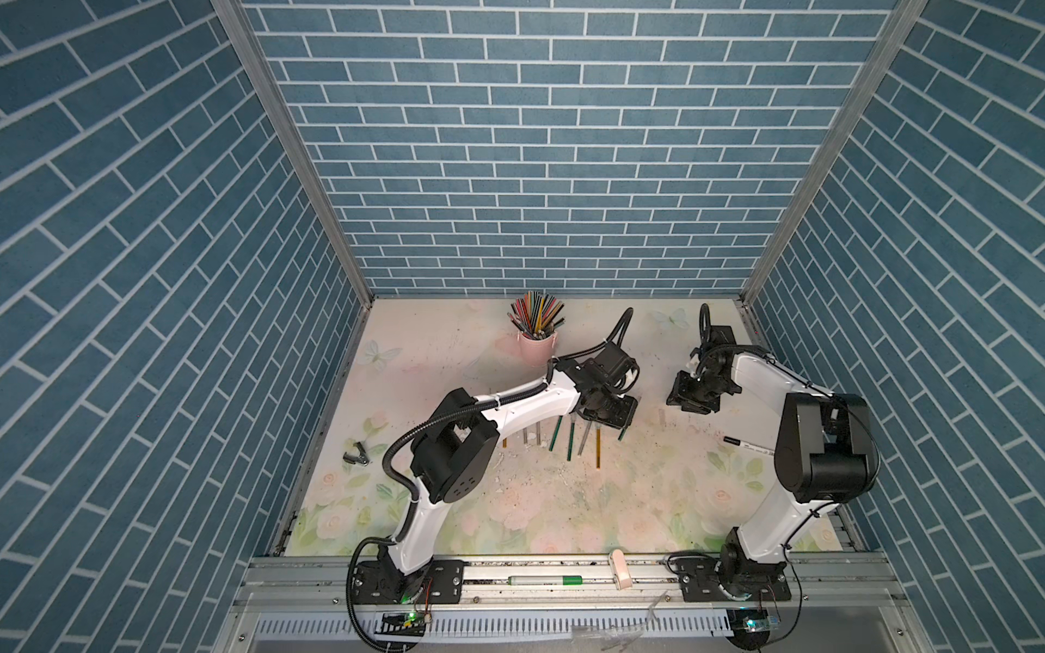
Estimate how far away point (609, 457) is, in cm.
91.5
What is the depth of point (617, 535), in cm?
81.0
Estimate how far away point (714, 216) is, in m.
1.058
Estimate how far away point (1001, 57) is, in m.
0.583
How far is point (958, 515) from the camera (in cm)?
64.2
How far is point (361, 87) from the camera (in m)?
0.821
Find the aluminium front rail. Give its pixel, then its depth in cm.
(278, 602), 74.1 cm
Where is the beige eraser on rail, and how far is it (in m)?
(625, 580), 0.740 m
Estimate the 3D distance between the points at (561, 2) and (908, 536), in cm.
115.3
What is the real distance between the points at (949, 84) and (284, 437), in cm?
140.2
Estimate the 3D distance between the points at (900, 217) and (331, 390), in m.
1.326
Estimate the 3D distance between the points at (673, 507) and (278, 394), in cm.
87.5
